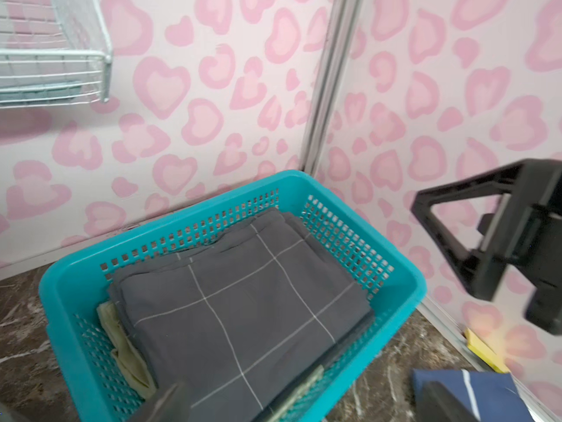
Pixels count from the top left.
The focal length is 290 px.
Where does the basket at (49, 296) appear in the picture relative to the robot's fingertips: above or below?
Above
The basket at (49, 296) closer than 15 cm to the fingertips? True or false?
False
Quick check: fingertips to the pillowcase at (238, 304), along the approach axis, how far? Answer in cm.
17.3
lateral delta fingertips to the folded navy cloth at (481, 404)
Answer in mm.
right by 227
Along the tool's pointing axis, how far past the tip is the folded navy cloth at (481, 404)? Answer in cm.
17.5
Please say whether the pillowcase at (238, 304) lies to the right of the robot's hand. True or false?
False
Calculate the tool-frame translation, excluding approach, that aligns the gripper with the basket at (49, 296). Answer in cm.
left by 22.3 and down by 7.5
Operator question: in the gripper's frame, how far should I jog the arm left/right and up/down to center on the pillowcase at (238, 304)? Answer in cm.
left by 6.7 and down by 11.1
